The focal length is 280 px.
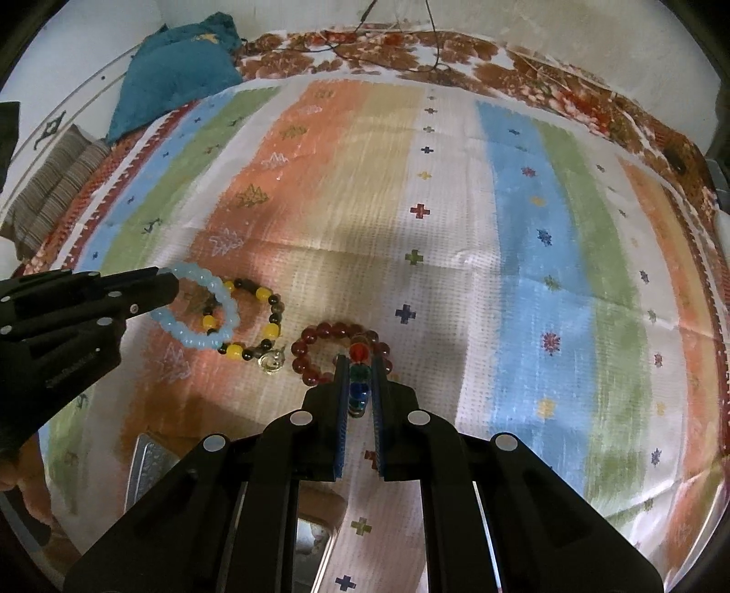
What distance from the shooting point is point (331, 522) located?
0.375 ft

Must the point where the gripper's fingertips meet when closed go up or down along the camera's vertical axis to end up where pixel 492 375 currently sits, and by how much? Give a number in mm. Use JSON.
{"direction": "down", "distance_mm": 25}

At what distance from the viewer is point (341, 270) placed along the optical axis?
0.816ft

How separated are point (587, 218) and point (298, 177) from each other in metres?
0.376

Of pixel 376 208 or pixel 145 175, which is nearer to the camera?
pixel 376 208

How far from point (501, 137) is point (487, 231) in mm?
214

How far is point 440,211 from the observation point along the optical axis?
0.897 ft

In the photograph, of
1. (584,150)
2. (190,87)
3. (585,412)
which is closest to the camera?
(585,412)

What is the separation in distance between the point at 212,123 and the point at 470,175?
0.467 meters

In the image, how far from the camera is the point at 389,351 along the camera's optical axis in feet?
0.705

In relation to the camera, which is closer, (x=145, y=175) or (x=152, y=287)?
(x=152, y=287)

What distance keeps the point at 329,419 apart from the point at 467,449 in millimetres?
43

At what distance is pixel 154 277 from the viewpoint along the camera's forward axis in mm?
123

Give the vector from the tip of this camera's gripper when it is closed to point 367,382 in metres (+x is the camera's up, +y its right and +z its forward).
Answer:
(0.001, 0.000, -0.014)

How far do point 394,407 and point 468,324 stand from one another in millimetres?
154

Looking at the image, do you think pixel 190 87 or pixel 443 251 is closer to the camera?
pixel 443 251

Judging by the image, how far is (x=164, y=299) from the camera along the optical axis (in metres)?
0.126

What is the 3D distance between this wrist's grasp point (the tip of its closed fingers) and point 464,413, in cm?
10.7

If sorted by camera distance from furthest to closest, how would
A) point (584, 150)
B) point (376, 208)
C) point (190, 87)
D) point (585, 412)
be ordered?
point (190, 87) > point (584, 150) > point (376, 208) > point (585, 412)

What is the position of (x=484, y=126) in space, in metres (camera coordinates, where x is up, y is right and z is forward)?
(0.272, 0.190, 0.355)

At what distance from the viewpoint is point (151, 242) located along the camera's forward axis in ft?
0.906

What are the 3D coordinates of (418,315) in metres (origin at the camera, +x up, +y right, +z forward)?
(-0.014, 0.044, 0.226)

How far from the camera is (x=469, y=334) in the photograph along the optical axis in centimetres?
21.6

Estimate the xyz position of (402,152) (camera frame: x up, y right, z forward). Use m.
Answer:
(0.185, 0.049, 0.320)

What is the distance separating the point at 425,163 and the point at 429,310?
194 mm

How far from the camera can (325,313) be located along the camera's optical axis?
0.767 feet

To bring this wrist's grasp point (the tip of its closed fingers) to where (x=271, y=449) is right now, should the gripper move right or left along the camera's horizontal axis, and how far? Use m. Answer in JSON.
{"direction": "left", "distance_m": 0.026}
